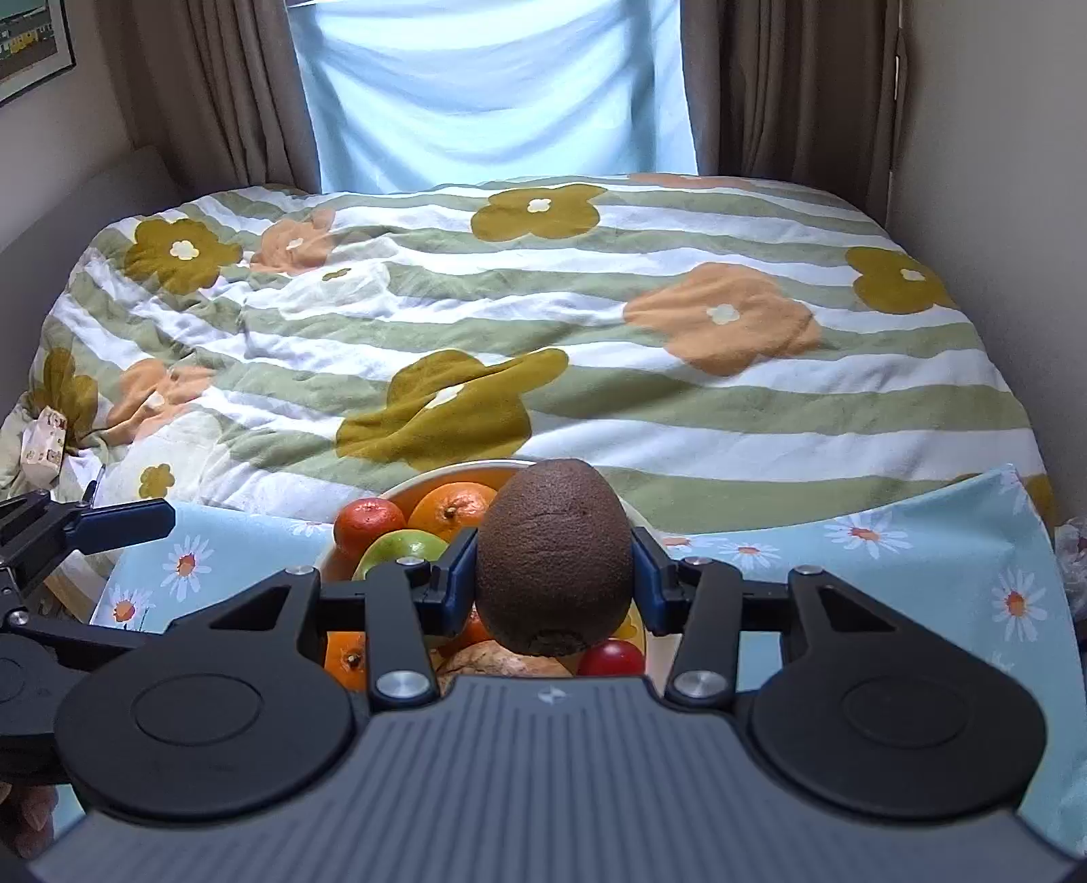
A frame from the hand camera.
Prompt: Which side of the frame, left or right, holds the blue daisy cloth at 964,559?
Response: right

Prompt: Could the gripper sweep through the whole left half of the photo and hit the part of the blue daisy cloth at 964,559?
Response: no

